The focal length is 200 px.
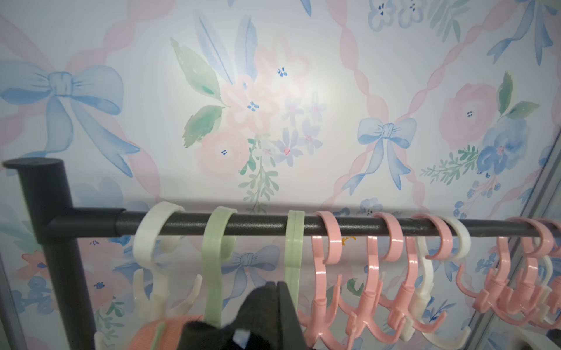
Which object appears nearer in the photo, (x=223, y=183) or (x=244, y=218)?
(x=244, y=218)

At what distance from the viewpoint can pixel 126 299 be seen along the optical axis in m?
0.37

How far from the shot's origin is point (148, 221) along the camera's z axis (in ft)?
0.42

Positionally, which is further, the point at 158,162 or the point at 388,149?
the point at 388,149

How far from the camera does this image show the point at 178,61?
0.956ft

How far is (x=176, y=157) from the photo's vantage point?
12.92 inches

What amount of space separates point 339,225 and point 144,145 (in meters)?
0.31

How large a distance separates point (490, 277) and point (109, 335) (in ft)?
2.06

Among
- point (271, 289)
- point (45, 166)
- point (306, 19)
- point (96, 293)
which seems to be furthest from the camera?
point (96, 293)

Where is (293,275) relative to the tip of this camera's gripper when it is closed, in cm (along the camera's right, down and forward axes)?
(1.2, 1.5, 4.5)

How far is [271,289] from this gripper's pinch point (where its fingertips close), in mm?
11

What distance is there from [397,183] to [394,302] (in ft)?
1.05

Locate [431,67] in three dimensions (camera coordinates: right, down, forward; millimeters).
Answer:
(316, -212, 397)

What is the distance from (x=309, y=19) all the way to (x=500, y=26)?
1.361 ft

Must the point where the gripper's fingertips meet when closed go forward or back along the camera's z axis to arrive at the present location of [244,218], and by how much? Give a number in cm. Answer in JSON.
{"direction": "forward", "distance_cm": 5.4}

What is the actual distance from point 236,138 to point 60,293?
0.866 ft

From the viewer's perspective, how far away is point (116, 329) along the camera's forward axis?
38.1 centimetres

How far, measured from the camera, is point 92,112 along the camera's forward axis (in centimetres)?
28.0

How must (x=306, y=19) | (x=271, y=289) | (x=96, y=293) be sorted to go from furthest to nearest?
1. (x=96, y=293)
2. (x=306, y=19)
3. (x=271, y=289)

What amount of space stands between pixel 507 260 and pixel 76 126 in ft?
1.90

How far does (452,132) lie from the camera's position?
451 millimetres

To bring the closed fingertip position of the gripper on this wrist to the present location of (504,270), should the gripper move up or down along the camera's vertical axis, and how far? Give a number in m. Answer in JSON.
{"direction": "down", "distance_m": 0.051}

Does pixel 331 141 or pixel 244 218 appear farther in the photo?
pixel 331 141

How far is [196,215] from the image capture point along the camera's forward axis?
14.2 cm

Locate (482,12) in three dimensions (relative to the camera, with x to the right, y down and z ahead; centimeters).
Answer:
(40.7, -30.8, 38.7)

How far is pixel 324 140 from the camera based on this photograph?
0.39 m

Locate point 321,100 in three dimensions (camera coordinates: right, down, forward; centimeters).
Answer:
(8.4, -13.5, 36.5)
